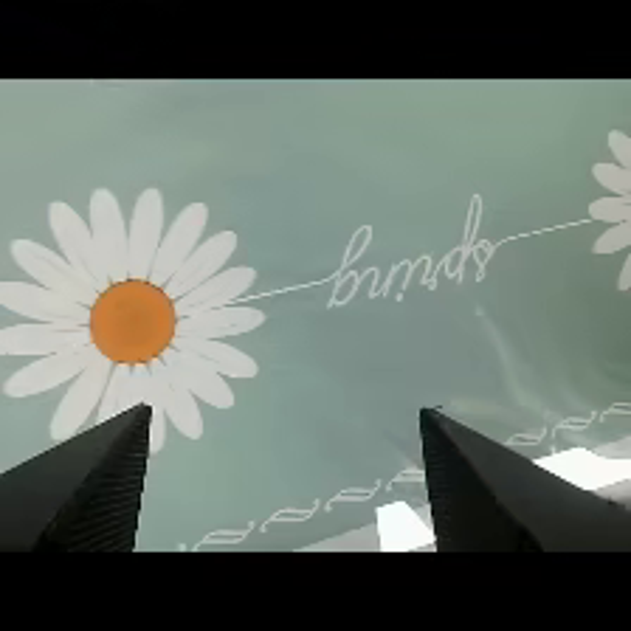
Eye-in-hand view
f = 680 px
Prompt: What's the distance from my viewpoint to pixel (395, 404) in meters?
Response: roughly 0.350 m

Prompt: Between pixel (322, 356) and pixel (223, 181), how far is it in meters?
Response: roughly 0.096 m

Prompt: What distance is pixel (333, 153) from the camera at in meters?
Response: roughly 0.324 m

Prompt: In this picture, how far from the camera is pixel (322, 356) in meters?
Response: roughly 0.333 m

